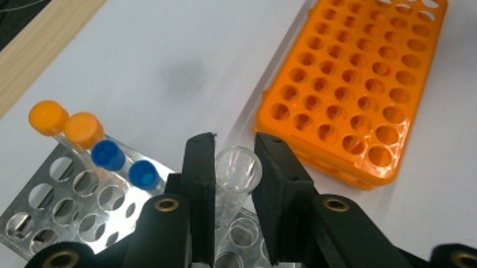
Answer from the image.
Please compare the blue cap at [108, 155] and the orange rack and say which is nearer to the camera. Tell me briefly. -> The blue cap, it seems.
gripper aperture needed for the blue cap at [108, 155]? Tell me briefly. -> roughly 0.8 in
Depth estimate for the orange cap at [46, 114], please. Tell me briefly. -> Somewhere near 7.1 in.
